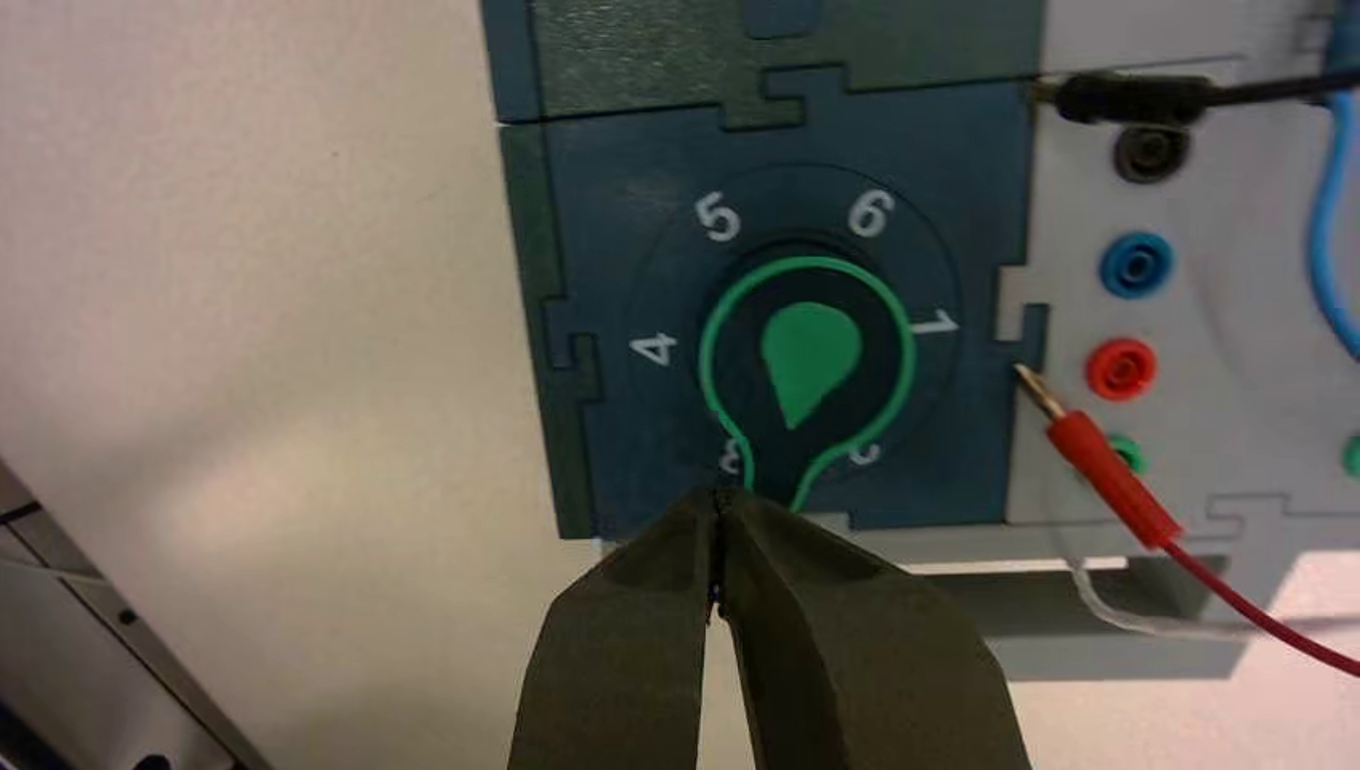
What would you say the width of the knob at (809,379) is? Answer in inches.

1.6

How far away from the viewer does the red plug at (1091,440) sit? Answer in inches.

5.3

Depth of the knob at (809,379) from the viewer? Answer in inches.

5.2

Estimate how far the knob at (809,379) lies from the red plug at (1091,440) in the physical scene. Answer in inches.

2.3

